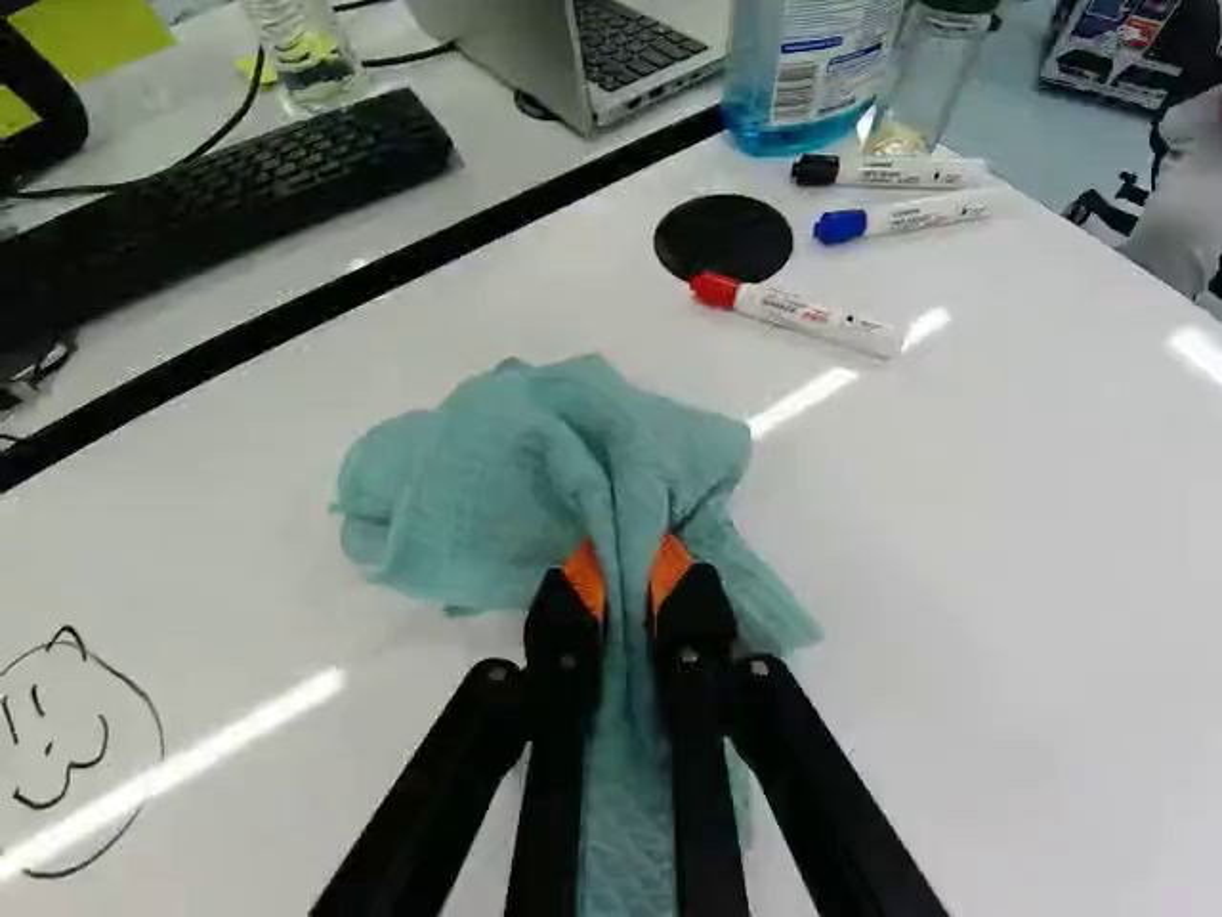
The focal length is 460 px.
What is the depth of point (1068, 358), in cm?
24.2
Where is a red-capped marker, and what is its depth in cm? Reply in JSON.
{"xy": [812, 316], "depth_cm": 24.9}
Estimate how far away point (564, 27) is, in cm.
28.6
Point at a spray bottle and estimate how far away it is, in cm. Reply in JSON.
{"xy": [783, 79], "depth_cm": 28.7}
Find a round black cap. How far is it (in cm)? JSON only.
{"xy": [724, 237], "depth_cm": 29.7}
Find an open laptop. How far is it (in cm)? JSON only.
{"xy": [650, 58], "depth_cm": 36.2}
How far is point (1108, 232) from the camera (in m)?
1.237
